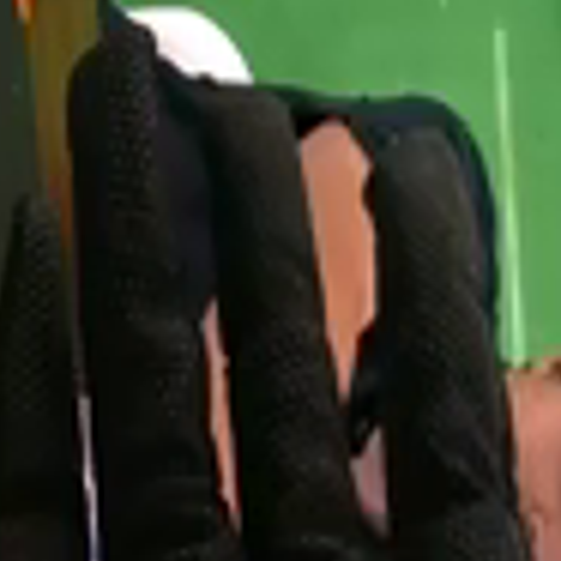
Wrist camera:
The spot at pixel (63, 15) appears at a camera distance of 42 cm.
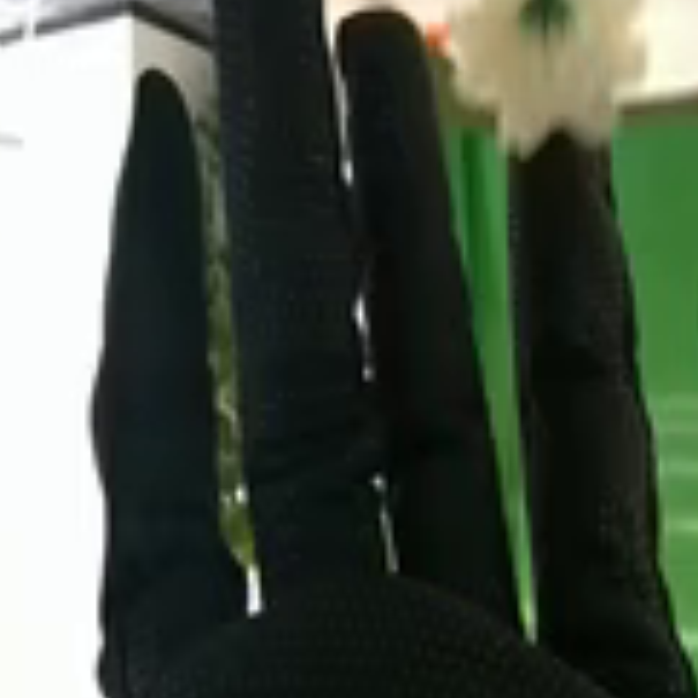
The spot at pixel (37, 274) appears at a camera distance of 296 cm.
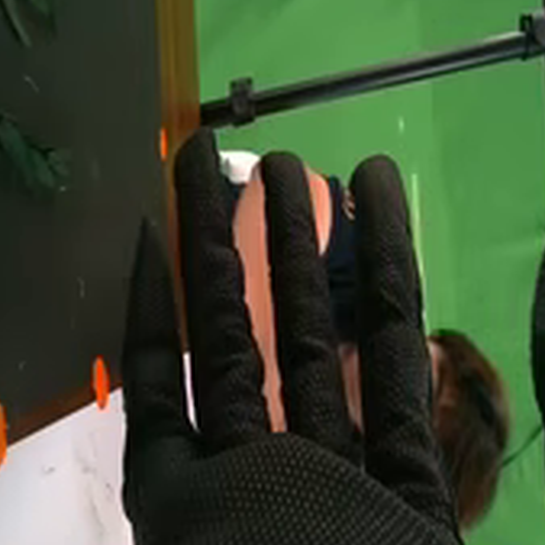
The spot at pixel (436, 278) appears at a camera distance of 140 cm.
